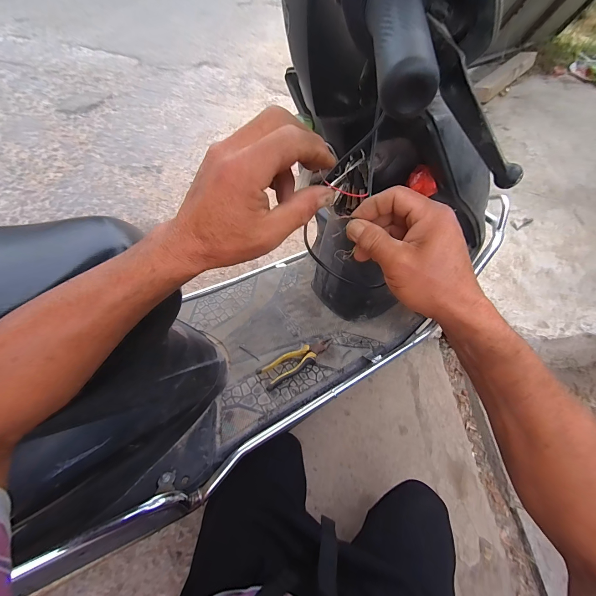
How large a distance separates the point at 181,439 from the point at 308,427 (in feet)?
1.548

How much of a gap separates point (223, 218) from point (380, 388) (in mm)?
963

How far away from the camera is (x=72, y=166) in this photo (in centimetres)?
164.7

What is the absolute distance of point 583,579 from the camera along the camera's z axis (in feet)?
0.727

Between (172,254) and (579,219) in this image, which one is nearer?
(172,254)

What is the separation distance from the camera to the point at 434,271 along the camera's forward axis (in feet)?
0.766

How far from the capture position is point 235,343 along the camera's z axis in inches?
28.09

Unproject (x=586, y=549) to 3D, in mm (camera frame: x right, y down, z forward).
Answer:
(208, 181, 216)

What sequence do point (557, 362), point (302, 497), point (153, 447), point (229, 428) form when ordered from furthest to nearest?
point (557, 362) > point (302, 497) > point (229, 428) > point (153, 447)

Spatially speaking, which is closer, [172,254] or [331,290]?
[172,254]

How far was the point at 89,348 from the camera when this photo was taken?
0.786 feet

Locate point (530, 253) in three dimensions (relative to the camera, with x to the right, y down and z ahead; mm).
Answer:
(1017, -197, 1310)

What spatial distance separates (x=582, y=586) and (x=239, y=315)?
68.0 cm

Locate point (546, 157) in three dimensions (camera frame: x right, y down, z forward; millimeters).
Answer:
(1446, -815, 1741)

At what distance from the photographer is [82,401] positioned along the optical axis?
0.374 m

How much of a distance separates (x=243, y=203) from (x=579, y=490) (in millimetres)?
320

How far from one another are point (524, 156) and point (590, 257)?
3.299ft

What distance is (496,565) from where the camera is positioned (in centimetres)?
77.7

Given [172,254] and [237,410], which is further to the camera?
[237,410]

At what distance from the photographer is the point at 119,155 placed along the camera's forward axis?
1701 mm

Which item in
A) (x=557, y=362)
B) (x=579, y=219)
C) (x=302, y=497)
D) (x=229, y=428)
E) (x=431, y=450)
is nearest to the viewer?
(x=229, y=428)

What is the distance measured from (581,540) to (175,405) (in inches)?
19.41

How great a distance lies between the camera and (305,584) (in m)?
0.499
